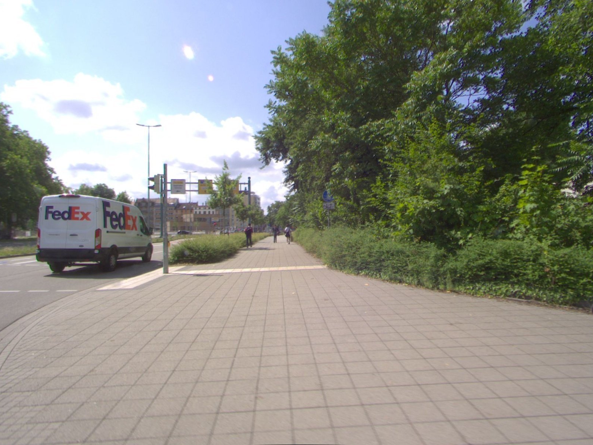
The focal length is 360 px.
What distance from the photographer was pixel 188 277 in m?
10.8

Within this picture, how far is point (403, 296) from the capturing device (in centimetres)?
698

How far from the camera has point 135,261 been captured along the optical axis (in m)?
17.1

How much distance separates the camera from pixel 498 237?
26.1 ft

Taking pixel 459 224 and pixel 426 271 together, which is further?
pixel 459 224

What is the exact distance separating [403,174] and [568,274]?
4.59 metres

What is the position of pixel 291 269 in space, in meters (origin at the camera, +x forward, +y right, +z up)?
(11.96, -0.16, -1.50)

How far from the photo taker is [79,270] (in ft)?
43.6

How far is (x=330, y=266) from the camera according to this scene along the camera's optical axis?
39.9ft

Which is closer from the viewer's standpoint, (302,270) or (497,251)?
(497,251)

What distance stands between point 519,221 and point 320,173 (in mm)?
12986

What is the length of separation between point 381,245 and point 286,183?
26859 millimetres

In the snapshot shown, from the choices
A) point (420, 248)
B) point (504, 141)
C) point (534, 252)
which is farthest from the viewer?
point (504, 141)

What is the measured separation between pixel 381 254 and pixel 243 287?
349 cm

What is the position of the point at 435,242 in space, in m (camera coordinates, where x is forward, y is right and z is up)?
(8.94, 3.44, -0.48)

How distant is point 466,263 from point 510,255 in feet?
2.59

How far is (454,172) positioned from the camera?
9.79 m

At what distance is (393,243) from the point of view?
9.47 m

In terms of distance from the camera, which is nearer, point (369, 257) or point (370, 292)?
point (370, 292)

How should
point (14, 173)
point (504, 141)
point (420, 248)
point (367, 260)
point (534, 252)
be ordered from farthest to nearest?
1. point (14, 173)
2. point (504, 141)
3. point (367, 260)
4. point (420, 248)
5. point (534, 252)

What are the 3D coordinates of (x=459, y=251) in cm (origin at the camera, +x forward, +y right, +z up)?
(820, 369, -63)

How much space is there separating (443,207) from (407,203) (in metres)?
1.06

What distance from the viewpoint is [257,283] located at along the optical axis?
913 centimetres
